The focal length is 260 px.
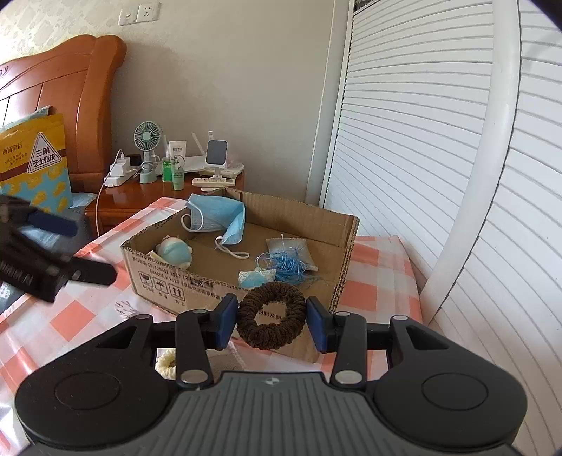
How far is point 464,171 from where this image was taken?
324 mm

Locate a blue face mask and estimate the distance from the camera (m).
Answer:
[220, 214], 0.423 m

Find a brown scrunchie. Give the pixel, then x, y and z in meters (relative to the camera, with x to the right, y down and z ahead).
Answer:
(270, 316), at (-0.001, 0.071, 0.238)

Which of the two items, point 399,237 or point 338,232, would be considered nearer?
point 338,232

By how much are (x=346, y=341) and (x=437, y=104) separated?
49.9 centimetres

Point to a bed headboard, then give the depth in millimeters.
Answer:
(70, 95), 644 millimeters

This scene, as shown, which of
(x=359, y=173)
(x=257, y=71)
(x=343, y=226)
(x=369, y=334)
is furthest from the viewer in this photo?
(x=257, y=71)

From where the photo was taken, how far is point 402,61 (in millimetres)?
452

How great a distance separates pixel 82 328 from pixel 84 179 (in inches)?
29.52

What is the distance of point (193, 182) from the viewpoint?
781mm

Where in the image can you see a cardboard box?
(196,284)

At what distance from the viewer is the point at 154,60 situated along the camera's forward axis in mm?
769

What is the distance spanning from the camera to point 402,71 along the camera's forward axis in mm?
460

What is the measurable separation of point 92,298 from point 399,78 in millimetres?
752

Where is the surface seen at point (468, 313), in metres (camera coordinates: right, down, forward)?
(0.266, 0.098, 0.271)

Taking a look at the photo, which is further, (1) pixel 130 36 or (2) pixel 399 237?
(1) pixel 130 36

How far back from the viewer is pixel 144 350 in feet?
0.219

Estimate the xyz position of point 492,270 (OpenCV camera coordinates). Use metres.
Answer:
(0.274, 0.038, 0.237)

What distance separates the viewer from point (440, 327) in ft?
1.063

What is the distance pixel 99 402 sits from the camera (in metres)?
0.038

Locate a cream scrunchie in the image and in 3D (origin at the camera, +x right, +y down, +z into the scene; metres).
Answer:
[165,364], at (-0.100, 0.117, 0.213)

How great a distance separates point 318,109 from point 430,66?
24.41 inches
